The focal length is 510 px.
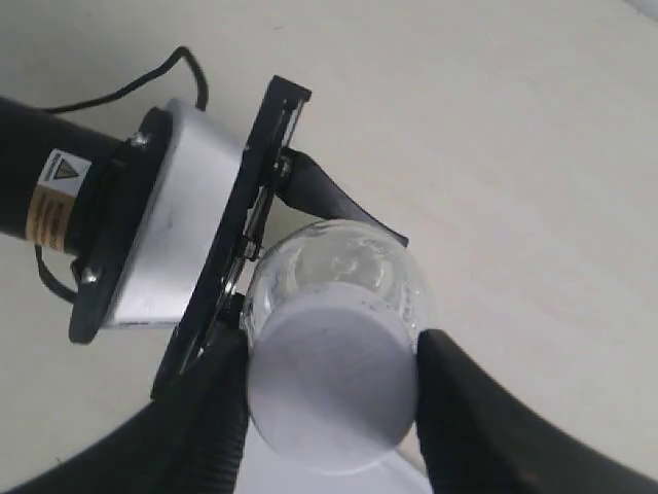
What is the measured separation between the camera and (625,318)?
322mm

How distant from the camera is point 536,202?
0.330 m

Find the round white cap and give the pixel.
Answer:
[329,387]

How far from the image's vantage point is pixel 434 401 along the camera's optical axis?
98 mm

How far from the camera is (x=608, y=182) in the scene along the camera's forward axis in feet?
1.079

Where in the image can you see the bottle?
[339, 257]

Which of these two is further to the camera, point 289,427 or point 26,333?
point 26,333

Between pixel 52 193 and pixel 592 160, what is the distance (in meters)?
0.309

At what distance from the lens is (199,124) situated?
0.479ft

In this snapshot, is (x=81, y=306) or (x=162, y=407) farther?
(x=81, y=306)

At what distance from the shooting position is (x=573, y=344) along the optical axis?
1.058 ft

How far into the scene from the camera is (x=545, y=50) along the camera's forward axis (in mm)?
337

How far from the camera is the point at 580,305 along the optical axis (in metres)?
0.324

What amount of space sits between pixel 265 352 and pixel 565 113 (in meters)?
0.303

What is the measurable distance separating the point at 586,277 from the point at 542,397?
0.266 feet

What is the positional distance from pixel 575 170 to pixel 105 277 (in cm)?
29.5

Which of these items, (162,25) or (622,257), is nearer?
(622,257)

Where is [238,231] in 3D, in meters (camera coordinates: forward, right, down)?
(0.210, -0.037, 0.002)

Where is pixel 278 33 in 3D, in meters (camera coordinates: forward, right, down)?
(0.347, -0.034, -0.131)
